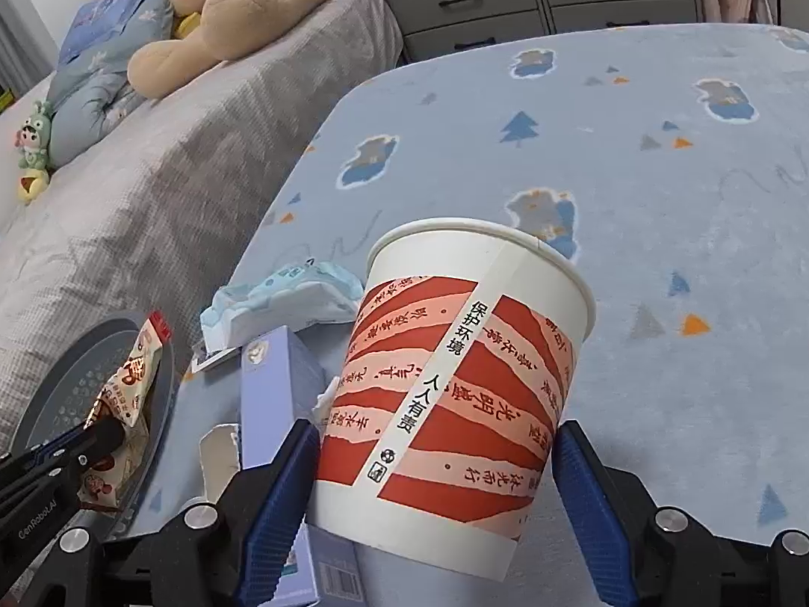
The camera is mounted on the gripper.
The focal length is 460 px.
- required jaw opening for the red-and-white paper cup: 2.2 inches
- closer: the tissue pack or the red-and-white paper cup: The red-and-white paper cup
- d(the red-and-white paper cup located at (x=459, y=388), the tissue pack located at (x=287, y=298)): 7.3 inches
